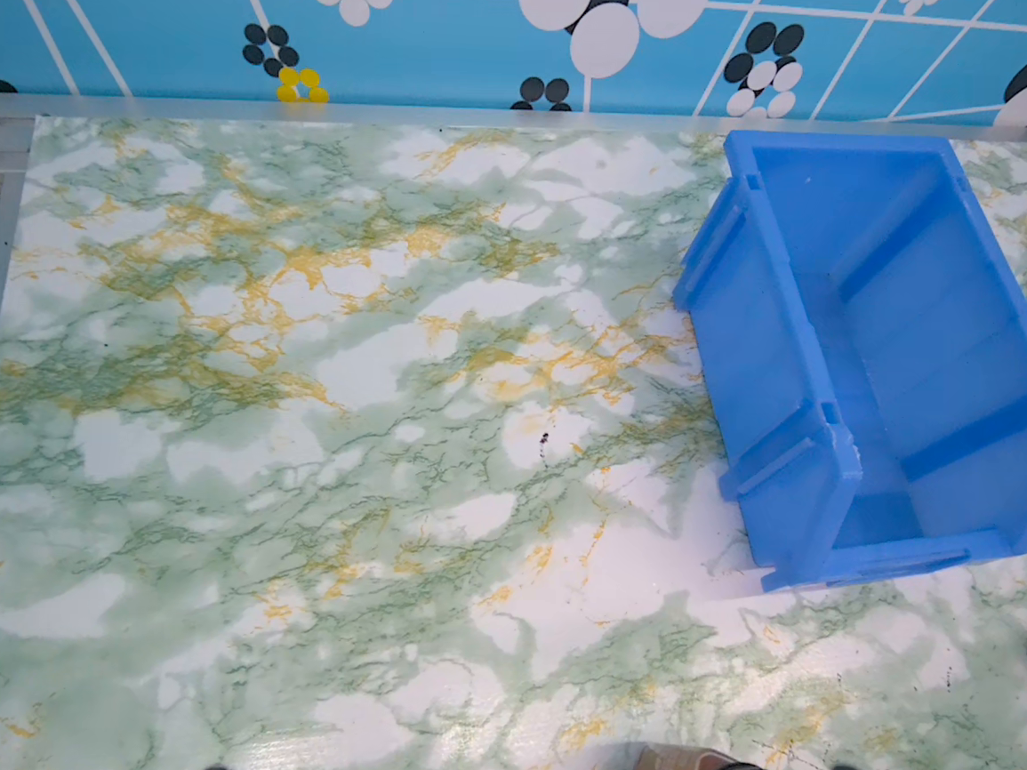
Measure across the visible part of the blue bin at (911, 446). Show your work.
Physical size ≈ 24.8 cm
Edges: (828, 135), (933, 570)
Apparent size = √((933 - 828)² + (570 - 135)²) = 447 px
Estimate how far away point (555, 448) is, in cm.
38.1
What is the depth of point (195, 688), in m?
0.300
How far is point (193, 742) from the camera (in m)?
0.291
